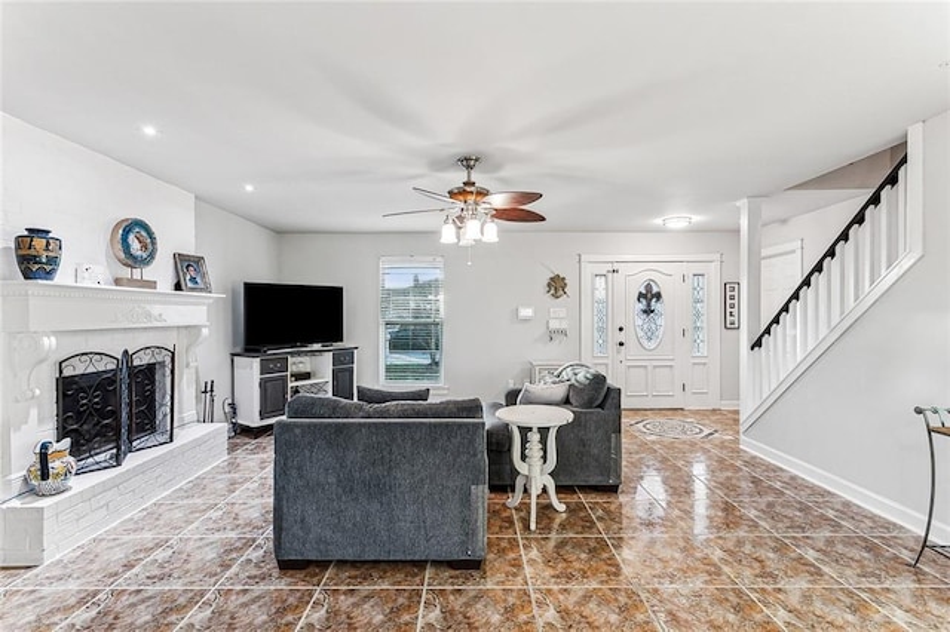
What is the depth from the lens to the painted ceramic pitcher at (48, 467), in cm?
267.4
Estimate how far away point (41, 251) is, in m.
2.688
